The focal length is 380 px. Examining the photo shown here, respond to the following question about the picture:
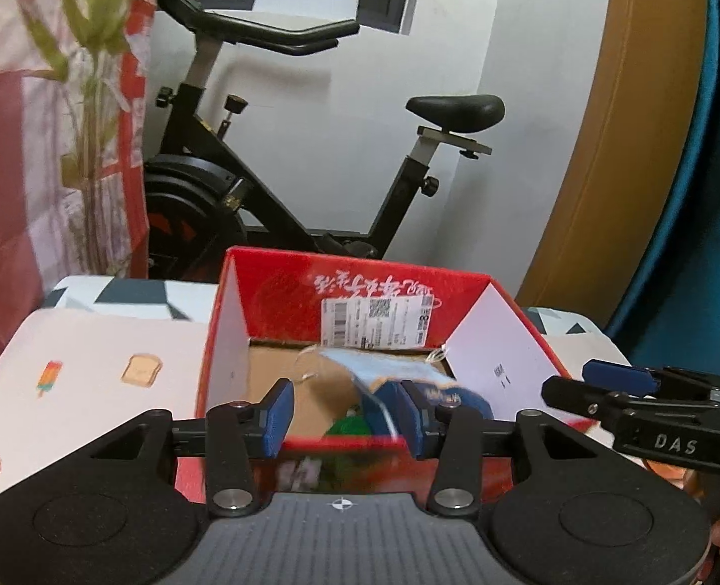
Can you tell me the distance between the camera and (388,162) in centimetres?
113.9

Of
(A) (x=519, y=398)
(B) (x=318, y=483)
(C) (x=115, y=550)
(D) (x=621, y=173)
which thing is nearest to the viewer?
(C) (x=115, y=550)

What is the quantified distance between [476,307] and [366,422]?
0.712 ft

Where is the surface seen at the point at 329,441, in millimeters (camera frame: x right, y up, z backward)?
(-16, -81, -192)

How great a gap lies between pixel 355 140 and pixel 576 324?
2.661 ft

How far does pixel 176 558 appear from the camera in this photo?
39 millimetres

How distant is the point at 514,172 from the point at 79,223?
0.957 metres

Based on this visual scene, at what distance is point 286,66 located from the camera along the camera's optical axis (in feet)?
3.060

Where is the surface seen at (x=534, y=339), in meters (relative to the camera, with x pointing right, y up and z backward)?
(0.173, -0.046, -0.343)

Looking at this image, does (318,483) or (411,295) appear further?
(411,295)

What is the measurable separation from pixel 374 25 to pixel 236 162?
69.0cm

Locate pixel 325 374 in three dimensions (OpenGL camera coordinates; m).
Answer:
(-0.037, -0.089, -0.402)

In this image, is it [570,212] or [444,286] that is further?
[570,212]

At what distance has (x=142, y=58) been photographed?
51.7 cm

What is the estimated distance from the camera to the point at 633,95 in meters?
0.515

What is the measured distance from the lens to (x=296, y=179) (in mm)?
1119

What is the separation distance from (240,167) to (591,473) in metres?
0.893

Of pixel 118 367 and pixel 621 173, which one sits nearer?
pixel 118 367

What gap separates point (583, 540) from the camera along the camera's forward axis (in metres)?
0.041

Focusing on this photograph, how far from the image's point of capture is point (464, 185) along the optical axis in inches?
44.95

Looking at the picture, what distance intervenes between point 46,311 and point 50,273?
6.4 cm

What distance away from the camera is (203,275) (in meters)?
0.922

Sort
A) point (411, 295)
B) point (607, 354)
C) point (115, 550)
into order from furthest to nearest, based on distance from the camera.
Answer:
point (607, 354) → point (411, 295) → point (115, 550)
